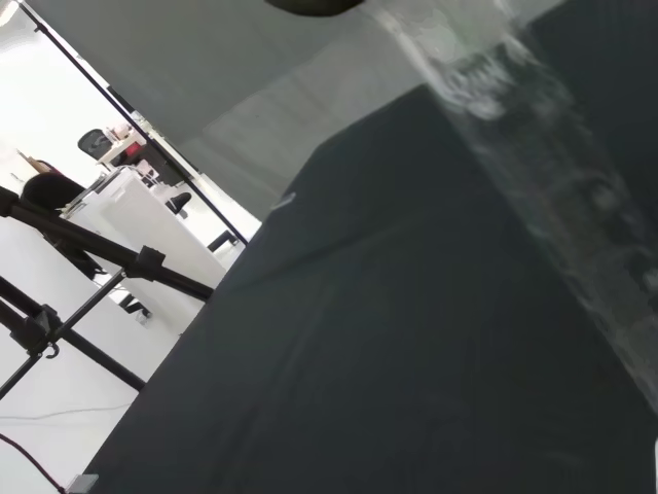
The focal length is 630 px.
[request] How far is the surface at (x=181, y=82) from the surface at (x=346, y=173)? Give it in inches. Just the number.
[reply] 64.2
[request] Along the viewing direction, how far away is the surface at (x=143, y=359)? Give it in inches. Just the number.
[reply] 113.5
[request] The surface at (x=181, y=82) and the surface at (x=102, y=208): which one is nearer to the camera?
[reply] surface at (x=181, y=82)
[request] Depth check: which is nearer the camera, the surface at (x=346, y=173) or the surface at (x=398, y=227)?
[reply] surface at (x=398, y=227)
